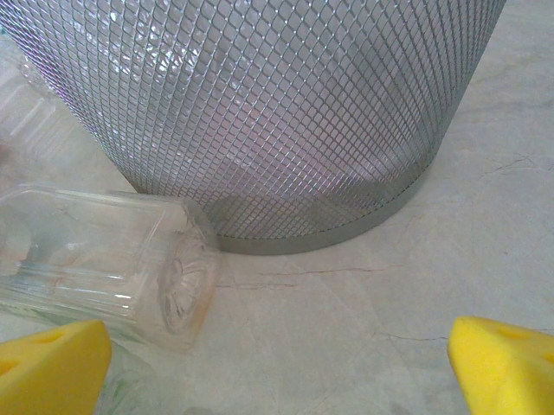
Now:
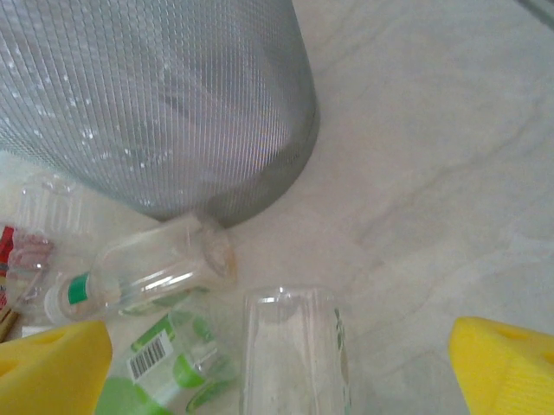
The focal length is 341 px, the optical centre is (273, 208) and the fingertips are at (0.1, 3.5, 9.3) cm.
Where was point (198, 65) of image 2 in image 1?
out of view
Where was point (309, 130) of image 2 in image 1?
[413, 180]
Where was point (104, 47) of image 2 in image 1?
out of view
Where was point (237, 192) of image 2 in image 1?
[266, 207]
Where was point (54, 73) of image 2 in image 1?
out of view
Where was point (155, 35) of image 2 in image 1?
out of view
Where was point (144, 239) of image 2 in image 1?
[92, 200]
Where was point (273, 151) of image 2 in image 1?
[346, 178]
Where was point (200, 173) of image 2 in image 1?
[228, 147]
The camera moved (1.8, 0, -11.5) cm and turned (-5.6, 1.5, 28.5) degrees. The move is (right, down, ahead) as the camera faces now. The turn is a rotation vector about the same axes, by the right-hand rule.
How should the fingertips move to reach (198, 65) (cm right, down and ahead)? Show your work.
Same point in image 1: out of view, so can't triangulate
Depth ≈ 17.7 cm
Right of the camera = (x - centre x) × depth / focal length = (198 - 273) × 17.7 / 341 = -3.9 cm
Down from the camera = (y - centre y) × depth / focal length = (65 - 208) × 17.7 / 341 = -7.4 cm
Offset = (right, down, depth) - fingertips = (-3.9, -7.4, 17.7) - (0.1, 3.5, 9.3) = (-4.0, -10.9, 8.4) cm
If I closed now, would that point be between the fingertips? no
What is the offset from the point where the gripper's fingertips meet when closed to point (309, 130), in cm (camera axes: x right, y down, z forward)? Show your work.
Same point in image 1: (413, 180)
Lens distortion: small
Without the rotation = (413, 180) rotated by (5.6, -1.5, -28.5) degrees = (367, 85)
Disparity in x = 367 - 309 = 58 px
Pixels from centre = 367 - 273 = 94 px
Depth = (focal length × move right - pixels from centre × move ahead) / disparity = (341 × 1.8 - 94 × (-11.5)) / 58 = (613.8 - (-1081)) / 58 = 1694.8 / 58 = 29.2 cm
Right of the camera = (x - centre x) × depth / focal length = (309 - 273) × 29.2 / 341 = 3.1 cm
Down from the camera = (y - centre y) × depth / focal length = (130 - 208) × 29.2 / 341 = -6.7 cm
Offset = (right, down, depth) - fingertips = (3.1, -6.7, 29.2) - (0.1, 3.5, 9.3) = (3.0, -10.2, 19.9) cm
If I closed now, would that point be between the fingertips? no
